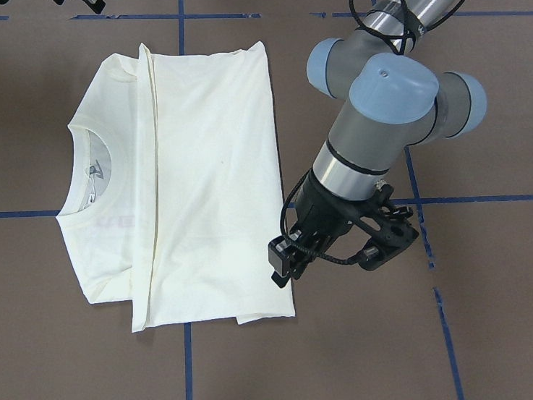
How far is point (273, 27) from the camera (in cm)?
100.2
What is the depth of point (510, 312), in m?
0.786
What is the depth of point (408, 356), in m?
0.751
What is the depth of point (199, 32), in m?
0.983
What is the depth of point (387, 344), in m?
0.758
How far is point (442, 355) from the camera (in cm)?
75.2
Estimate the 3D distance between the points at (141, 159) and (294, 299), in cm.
33.9
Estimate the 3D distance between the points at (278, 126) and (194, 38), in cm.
24.6
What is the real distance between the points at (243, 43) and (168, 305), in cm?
50.9
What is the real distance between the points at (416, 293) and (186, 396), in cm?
38.8
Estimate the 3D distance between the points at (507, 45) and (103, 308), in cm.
91.8
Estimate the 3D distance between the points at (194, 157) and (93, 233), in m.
0.208
